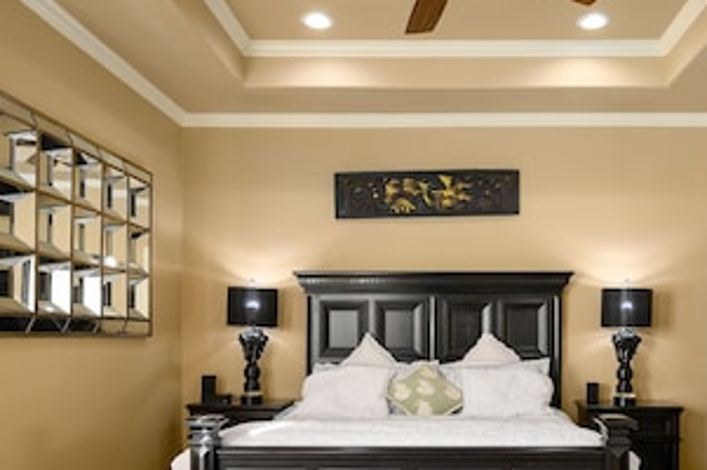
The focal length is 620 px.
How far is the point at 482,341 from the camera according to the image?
4.59 m

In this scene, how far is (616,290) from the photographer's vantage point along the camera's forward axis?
446cm

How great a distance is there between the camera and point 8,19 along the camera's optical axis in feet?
11.9

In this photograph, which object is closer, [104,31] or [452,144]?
[104,31]

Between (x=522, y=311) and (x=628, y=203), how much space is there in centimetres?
125

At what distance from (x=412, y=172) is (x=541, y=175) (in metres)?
1.05

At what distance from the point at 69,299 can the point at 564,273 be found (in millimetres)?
3309

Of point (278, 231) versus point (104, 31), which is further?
point (278, 231)

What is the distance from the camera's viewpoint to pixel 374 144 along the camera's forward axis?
5.30 meters

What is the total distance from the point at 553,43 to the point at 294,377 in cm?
321

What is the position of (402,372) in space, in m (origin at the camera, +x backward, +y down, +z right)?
(-4.38, 0.99, 0.37)

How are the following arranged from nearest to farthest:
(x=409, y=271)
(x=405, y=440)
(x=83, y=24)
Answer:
(x=405, y=440) < (x=83, y=24) < (x=409, y=271)

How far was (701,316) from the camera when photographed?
459cm

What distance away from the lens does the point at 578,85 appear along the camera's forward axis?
176 inches

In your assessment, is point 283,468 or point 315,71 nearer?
point 283,468

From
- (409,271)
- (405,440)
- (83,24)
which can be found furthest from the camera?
(409,271)

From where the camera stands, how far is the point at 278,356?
5.18 meters

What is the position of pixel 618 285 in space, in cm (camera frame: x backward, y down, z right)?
(-475, 40, 216)

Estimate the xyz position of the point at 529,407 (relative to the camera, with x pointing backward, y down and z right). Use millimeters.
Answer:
(-3872, 1142, 1178)

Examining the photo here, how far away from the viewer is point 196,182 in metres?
5.54

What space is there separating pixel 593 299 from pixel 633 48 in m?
1.87

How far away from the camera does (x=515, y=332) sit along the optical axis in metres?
4.69

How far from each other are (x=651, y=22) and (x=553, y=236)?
1669mm
